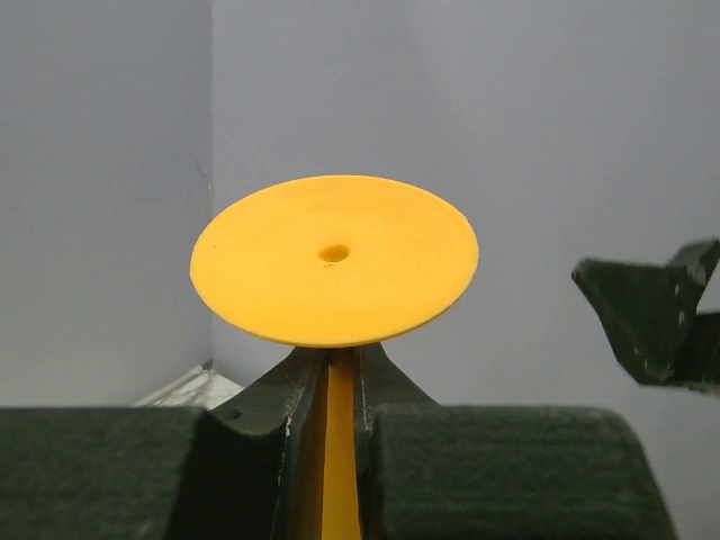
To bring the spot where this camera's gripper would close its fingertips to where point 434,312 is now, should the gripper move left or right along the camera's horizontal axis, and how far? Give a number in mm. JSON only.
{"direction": "right", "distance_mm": 22}

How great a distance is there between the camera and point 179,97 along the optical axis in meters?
0.693

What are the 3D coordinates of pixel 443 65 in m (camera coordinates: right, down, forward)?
(0.099, -0.259, 0.541)

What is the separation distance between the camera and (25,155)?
1.734ft

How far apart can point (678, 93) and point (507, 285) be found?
10.99 inches

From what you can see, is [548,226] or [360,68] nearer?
[548,226]

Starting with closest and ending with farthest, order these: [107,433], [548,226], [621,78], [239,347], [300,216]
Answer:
[107,433]
[300,216]
[621,78]
[548,226]
[239,347]

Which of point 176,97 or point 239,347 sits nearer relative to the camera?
point 176,97

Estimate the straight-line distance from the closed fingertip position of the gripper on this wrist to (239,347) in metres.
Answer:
0.807

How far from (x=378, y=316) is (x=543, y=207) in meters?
0.506

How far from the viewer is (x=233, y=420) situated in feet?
0.229

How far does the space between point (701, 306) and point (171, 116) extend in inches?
30.00

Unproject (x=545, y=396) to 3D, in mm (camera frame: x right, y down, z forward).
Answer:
(256, 171, 618)

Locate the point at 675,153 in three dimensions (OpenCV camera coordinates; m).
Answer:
(0.331, -0.129, 0.462)

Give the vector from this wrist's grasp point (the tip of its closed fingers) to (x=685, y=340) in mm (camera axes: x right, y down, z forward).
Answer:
(179, 16, 84)

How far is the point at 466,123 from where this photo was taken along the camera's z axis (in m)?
0.551

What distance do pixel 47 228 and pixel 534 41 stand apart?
25.42 inches

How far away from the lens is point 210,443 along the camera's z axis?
0.037 meters

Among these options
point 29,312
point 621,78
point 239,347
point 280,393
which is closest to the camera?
point 280,393

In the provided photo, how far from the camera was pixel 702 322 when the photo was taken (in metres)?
0.236

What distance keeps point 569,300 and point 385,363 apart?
52.6 cm

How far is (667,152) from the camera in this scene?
46.5 cm

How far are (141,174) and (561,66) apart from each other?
0.599 metres

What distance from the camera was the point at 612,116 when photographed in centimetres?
47.7

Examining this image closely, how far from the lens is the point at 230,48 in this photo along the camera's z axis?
0.687 meters

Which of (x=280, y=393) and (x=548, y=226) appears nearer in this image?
(x=280, y=393)

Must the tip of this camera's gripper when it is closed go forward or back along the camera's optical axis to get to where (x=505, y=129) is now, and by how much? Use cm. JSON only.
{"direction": "forward", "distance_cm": 38.3}
